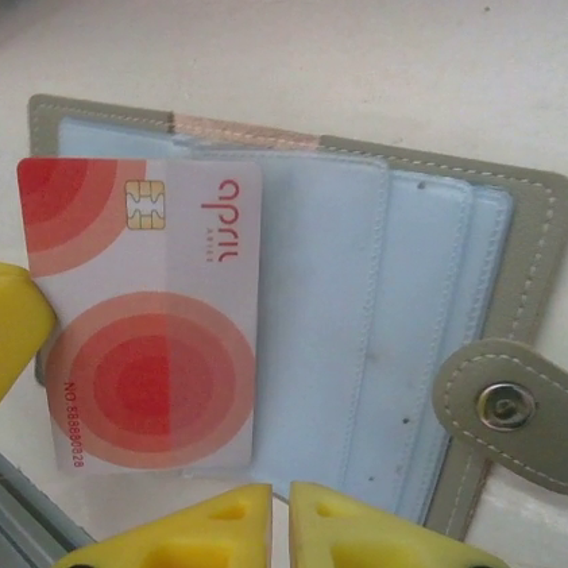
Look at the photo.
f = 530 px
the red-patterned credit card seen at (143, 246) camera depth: 12.5 cm.
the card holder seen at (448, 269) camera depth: 11.8 cm.
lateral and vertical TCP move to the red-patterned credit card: Left 3.2 cm; up 3.2 cm.
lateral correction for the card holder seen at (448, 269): Right.
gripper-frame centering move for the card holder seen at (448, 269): Right 3.7 cm; up 2.9 cm.
